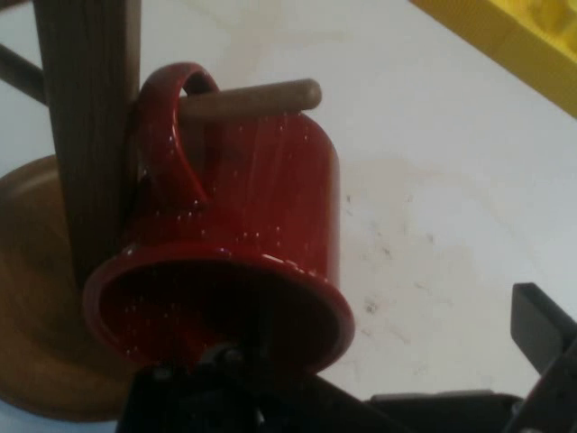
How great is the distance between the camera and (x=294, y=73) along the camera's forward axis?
16.39 inches

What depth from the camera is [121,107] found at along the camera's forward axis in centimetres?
16.5

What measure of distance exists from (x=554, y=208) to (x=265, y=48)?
25.1cm

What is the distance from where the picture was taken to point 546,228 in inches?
15.78

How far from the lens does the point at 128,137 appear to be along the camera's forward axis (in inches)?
6.99

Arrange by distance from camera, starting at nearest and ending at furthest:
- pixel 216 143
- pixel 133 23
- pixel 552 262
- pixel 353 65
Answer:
pixel 133 23, pixel 216 143, pixel 552 262, pixel 353 65

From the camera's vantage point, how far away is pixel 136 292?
22.8 cm

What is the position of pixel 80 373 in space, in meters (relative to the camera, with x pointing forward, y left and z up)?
(0.252, 0.095, -0.073)

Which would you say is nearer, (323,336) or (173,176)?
(173,176)

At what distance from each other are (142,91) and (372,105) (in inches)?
10.84

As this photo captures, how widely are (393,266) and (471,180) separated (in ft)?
0.360

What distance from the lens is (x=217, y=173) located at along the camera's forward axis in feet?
0.621

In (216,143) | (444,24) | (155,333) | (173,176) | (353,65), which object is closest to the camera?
(173,176)

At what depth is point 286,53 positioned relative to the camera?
0.426 metres

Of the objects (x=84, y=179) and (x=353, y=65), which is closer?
(x=84, y=179)

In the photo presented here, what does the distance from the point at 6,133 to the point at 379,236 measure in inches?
9.17

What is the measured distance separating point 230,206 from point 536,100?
0.395 m

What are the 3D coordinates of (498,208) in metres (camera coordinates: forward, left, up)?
(0.398, -0.151, 0.005)

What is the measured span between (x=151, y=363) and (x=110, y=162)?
87mm

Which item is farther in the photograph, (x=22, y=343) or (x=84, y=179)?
(x=22, y=343)

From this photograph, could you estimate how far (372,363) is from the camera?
304 mm

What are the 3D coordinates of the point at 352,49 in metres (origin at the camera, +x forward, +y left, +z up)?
(0.451, -0.053, 0.137)

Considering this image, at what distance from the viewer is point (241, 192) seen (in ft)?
0.610
